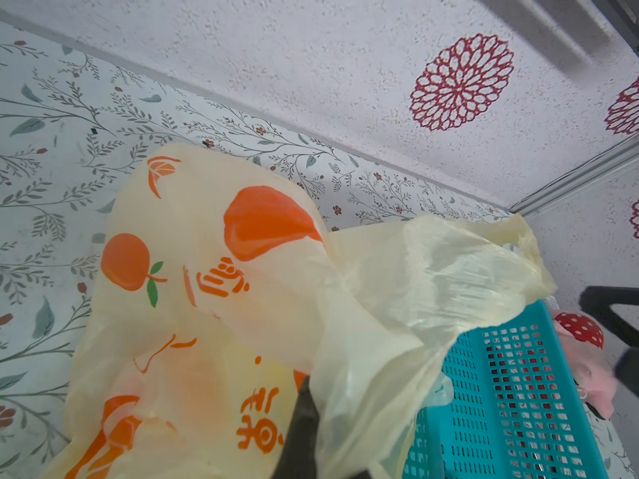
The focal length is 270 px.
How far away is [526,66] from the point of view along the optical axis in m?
0.445

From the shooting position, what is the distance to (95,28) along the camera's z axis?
14.58 inches

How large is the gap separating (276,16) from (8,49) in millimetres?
320

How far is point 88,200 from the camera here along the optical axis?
0.928 feet

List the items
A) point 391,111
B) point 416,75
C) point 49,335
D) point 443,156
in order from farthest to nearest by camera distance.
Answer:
point 443,156
point 391,111
point 416,75
point 49,335

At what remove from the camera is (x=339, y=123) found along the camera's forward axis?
1.725 feet

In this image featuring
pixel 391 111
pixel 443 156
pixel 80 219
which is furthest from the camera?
pixel 443 156

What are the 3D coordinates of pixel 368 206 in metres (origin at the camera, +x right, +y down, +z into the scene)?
(0.087, -0.057, 0.483)

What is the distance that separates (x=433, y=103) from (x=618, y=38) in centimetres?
27.8

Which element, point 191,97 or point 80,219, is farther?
point 191,97

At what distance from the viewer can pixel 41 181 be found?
271mm

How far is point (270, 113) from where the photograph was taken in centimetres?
48.7

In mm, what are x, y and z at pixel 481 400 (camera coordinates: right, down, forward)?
(245, 227, 399)

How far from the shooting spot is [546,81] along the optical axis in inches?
18.37

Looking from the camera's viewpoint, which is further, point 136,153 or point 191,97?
point 191,97

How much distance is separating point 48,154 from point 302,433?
378mm

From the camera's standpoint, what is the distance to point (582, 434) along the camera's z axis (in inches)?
12.46

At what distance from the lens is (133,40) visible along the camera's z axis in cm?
38.5

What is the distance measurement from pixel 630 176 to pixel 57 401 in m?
1.035

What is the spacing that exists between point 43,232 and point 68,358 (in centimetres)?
11.4

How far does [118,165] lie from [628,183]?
996 millimetres

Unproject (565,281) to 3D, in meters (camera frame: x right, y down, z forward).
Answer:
(0.640, 0.102, 0.680)

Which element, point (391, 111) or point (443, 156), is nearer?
point (391, 111)
